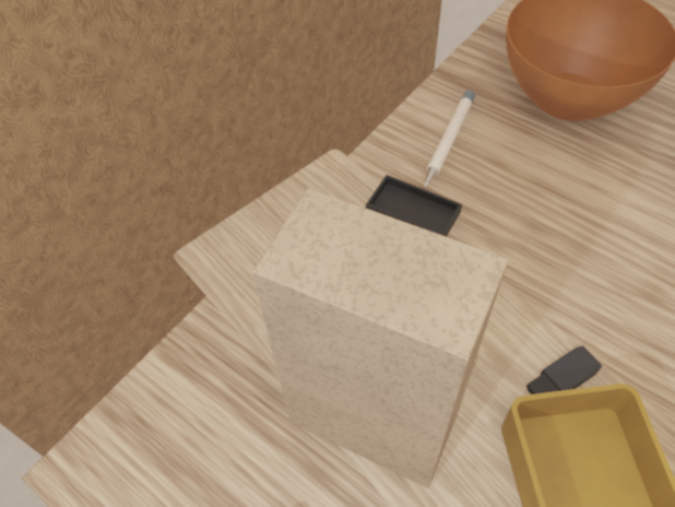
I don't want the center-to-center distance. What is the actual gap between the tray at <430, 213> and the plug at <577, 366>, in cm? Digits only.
14.5
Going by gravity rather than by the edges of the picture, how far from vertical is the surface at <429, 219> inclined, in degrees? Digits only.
90
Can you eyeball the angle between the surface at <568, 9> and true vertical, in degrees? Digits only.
19
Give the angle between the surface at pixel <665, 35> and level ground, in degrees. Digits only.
81
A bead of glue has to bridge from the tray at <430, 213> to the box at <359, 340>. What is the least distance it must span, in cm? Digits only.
14.9
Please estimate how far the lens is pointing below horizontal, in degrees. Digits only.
55
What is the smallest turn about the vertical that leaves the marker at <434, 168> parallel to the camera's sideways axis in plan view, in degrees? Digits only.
66
